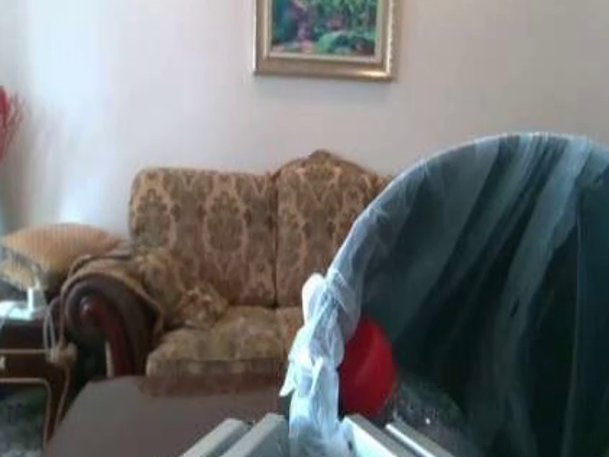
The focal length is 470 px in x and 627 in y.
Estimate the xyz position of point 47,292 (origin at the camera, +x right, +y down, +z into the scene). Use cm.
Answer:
(-114.9, 21.5, 202.4)

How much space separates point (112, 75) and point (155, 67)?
0.789 ft

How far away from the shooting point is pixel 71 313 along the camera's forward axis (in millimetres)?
1747

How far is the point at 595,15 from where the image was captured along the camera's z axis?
115.09 inches

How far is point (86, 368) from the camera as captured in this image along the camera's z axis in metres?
1.82

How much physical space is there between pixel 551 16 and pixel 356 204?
61.79 inches

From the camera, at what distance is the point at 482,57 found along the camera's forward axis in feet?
9.34

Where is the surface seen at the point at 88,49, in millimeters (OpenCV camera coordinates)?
(-1187, -736, 2547)

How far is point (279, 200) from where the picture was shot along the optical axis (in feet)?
8.12

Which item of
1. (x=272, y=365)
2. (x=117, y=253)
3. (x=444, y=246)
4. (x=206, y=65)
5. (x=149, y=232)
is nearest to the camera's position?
(x=444, y=246)

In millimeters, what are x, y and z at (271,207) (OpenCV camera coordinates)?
(-177, -80, 2453)

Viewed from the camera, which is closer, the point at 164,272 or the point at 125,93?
the point at 164,272

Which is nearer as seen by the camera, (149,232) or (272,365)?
(272,365)

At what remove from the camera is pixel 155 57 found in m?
2.60

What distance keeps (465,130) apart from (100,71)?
6.713 ft

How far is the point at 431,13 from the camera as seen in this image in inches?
109.97

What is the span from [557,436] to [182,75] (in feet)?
8.47

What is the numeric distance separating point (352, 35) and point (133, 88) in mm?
1256

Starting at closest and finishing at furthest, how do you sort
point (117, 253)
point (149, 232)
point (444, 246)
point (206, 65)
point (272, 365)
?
point (444, 246)
point (272, 365)
point (117, 253)
point (149, 232)
point (206, 65)

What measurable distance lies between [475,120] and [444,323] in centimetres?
277.6

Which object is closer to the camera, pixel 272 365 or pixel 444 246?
pixel 444 246

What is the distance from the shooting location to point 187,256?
7.645 ft

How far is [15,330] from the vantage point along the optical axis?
1801 mm
